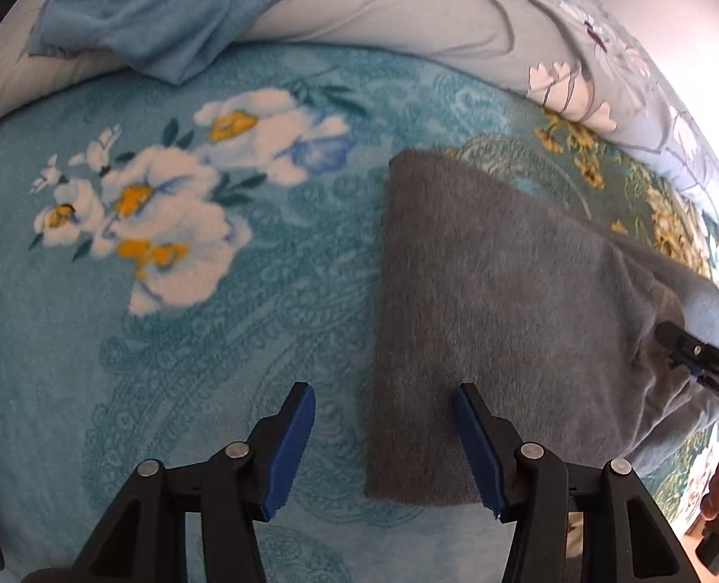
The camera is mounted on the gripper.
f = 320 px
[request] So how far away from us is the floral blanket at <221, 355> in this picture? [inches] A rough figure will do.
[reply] Around 5 inches.
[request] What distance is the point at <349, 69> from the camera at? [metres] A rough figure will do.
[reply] Around 0.18 metres.
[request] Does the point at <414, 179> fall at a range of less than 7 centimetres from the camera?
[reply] Nope.
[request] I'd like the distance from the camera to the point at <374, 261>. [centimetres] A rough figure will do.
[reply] Around 16 centimetres.
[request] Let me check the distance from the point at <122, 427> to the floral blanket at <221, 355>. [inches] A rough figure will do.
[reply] Around 3 inches.
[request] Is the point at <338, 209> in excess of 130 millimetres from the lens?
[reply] Yep.
